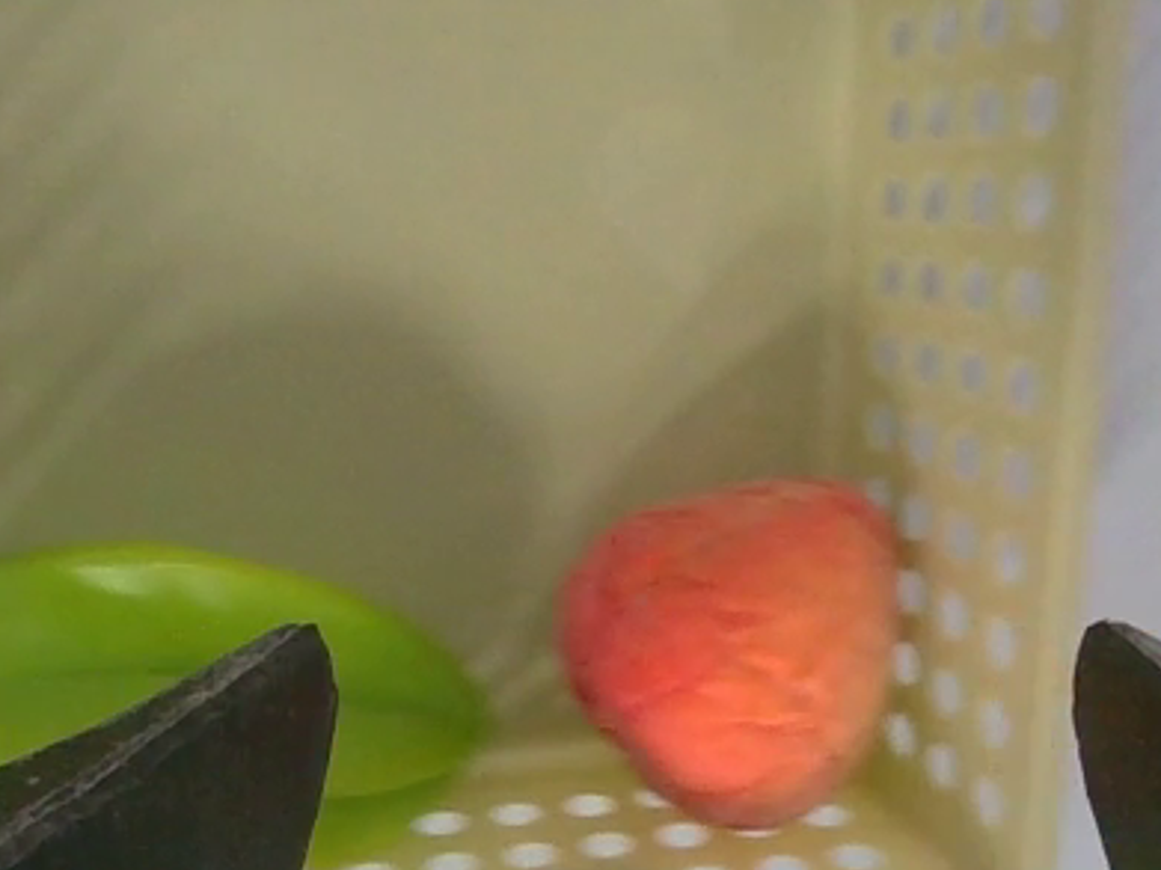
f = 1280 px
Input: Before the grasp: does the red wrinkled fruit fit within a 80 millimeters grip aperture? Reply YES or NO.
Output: YES
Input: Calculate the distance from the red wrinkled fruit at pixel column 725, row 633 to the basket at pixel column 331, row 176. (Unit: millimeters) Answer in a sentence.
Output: The distance is about 112 millimeters.
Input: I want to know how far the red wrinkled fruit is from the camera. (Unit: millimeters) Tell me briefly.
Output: Somewhere near 216 millimeters.
